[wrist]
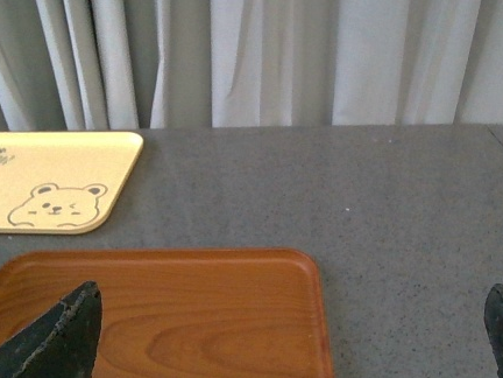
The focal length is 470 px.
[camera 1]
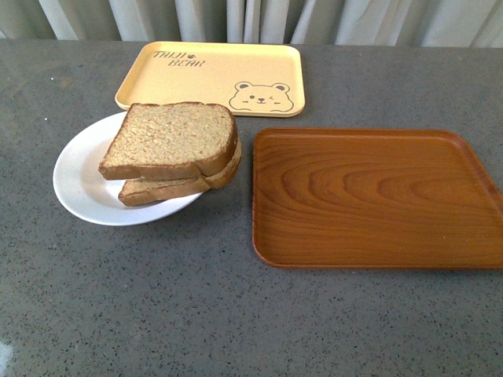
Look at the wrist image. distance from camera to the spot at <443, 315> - 40.3 cm
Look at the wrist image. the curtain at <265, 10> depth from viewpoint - 59.8 cm
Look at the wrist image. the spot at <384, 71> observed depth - 64.4 cm
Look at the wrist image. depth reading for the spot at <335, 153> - 64.5 cm
